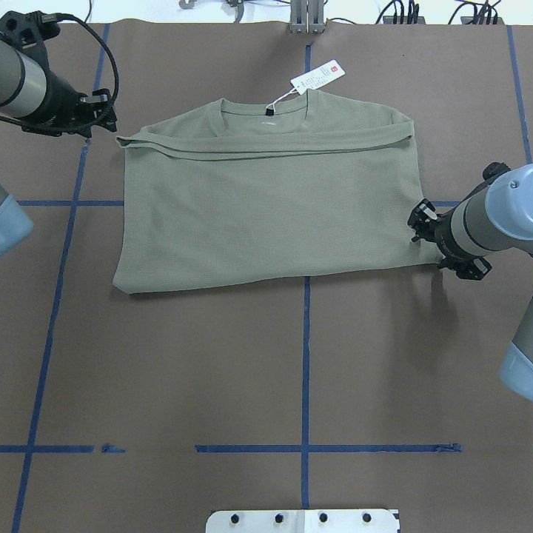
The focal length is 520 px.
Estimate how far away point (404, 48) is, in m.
1.024
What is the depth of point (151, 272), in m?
0.826
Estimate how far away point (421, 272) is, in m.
0.858
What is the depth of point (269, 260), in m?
0.834
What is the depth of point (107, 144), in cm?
93.5
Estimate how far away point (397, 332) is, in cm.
81.9
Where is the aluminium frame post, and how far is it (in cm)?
(306, 16), 99.1 cm
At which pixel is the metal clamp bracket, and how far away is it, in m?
(238, 5), 1.192 m
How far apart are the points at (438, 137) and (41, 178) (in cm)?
71.4
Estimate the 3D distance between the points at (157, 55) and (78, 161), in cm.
26.8
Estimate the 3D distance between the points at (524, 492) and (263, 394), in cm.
40.1
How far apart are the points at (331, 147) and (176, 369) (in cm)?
46.3
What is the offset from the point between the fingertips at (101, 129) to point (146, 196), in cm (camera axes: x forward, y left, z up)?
7.2, -4.8, -9.6
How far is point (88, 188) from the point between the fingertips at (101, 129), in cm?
13.1
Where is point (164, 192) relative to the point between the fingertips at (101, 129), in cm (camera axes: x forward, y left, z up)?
7.2, -7.9, -9.0
